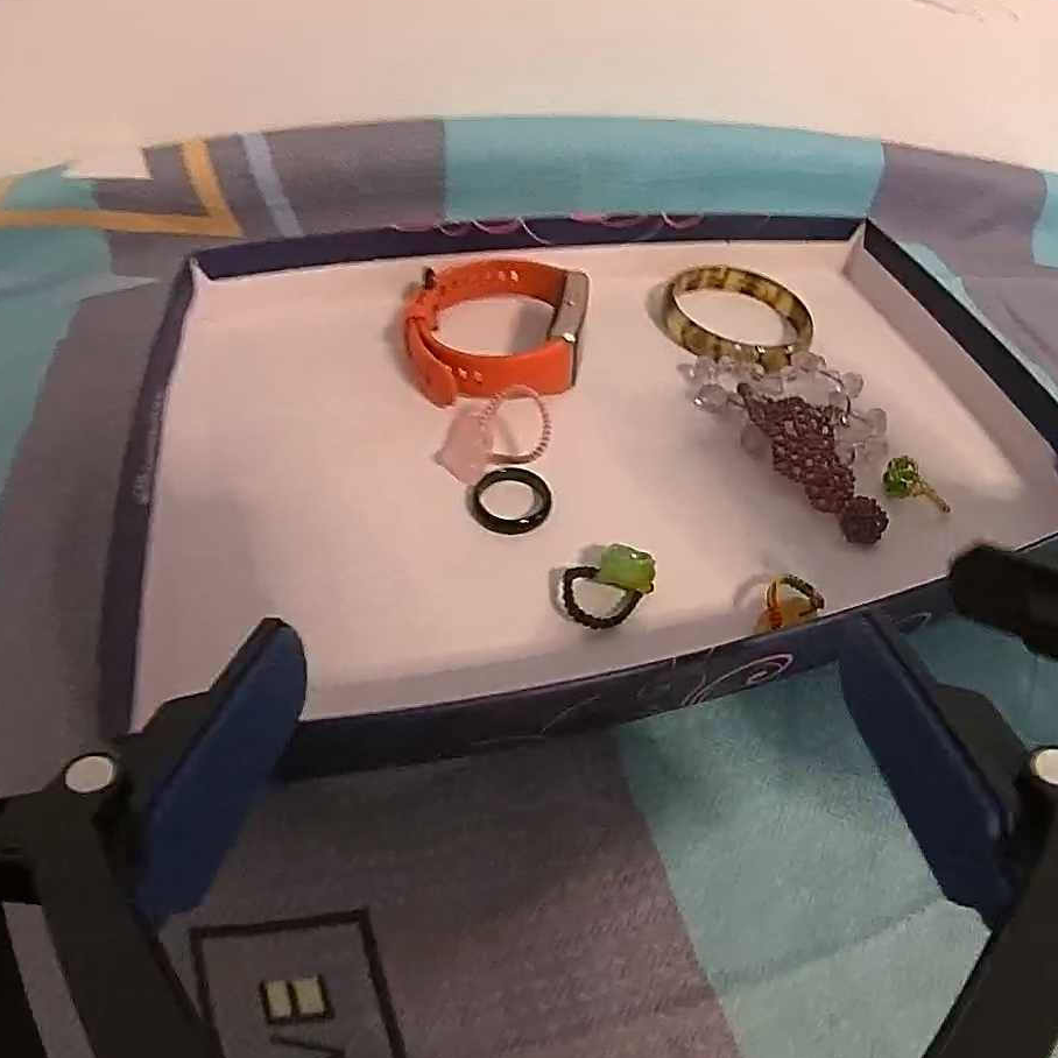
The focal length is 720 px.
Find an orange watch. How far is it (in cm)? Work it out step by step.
Location: (444, 372)
Edges: (405, 338), (583, 320)
Apparent size = sqrt((583 - 405)**2 + (338 - 320)**2) = 179 px
Physical size ~ 5.7 cm
Depth = focal length * physical size / apparent size = 720 * 5.7 / 179 = 22.9 cm
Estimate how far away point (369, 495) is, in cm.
19.6
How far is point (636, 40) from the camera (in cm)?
31.7
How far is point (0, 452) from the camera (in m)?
0.19
